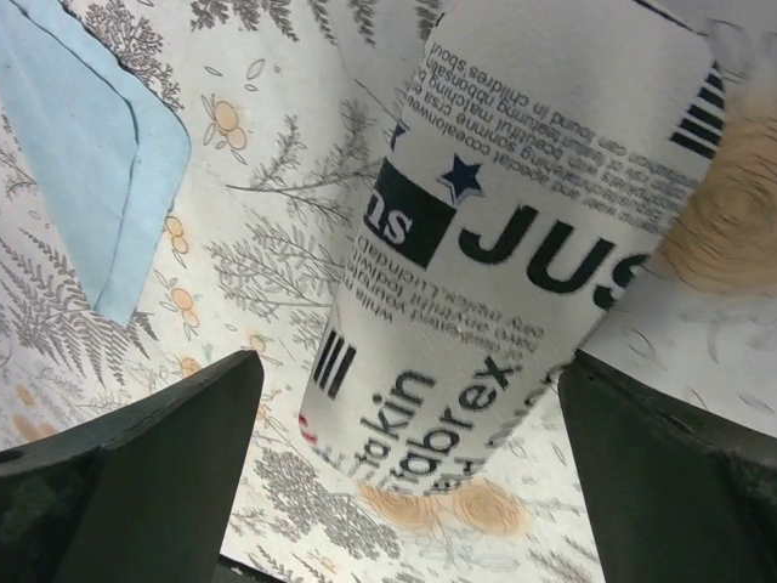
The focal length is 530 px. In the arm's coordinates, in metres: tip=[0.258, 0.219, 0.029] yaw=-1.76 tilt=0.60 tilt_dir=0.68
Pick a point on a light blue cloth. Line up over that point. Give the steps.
Light blue cloth: at (100, 134)
Spot straight below the gripper: (407, 362)
Gap right in the image ≈ -0.148 m
Gap up in the image ≈ 0.047 m
Image right, in the arm's axes = (cos(yaw), sin(yaw)) = (cos(-1.76), sin(-1.76)) = (-0.188, -0.982)
Image up, in the arm's axes = (-sin(yaw), cos(yaw)) = (0.982, -0.188)
Move = gap right × image right + gap up × image up = -0.148 × (-0.188, -0.982) + 0.047 × (0.982, -0.188) = (0.074, 0.136) m
Target = tip + move = (0.258, 0.219) + (0.074, 0.136) = (0.332, 0.355) m
Length of the move = √(0.074² + 0.136²) = 0.155 m
Lined up already (within 0.02 m)? 0.155 ≥ 0.02, so no
